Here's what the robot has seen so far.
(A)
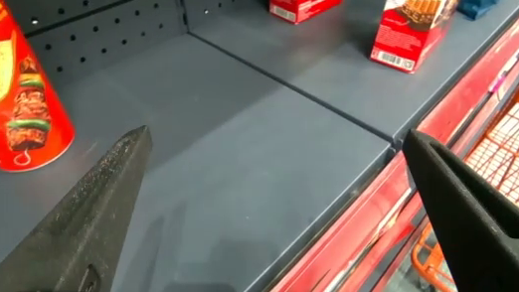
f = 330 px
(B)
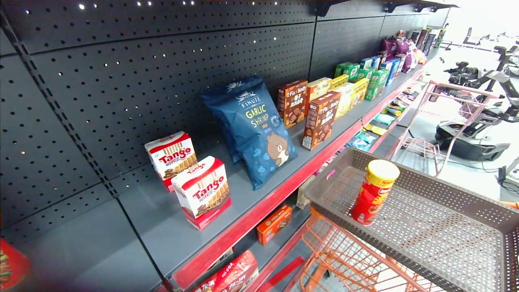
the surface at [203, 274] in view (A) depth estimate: 205 millimeters
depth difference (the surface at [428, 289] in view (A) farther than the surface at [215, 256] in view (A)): 775 millimeters
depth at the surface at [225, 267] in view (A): 208 millimeters
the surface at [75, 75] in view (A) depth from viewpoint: 355 millimeters
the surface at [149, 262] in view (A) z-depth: 211 millimeters
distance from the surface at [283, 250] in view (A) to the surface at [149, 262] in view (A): 90 millimeters
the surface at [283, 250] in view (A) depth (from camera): 218 millimeters
